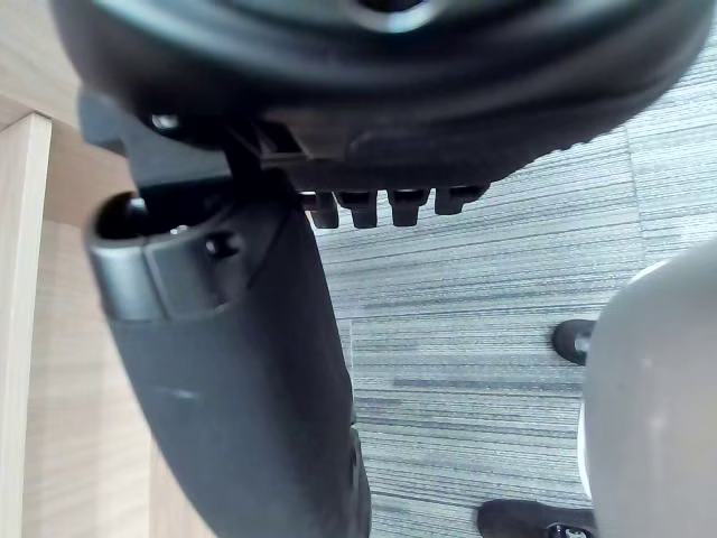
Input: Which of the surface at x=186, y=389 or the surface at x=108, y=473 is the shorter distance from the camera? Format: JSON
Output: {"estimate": "surface at x=186, y=389"}
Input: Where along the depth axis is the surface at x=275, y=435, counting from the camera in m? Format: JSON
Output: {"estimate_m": 0.063}
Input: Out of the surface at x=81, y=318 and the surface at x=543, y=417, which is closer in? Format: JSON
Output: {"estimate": "surface at x=543, y=417"}
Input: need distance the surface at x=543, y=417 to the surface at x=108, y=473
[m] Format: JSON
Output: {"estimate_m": 0.804}
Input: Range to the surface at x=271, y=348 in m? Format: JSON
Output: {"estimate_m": 0.058}
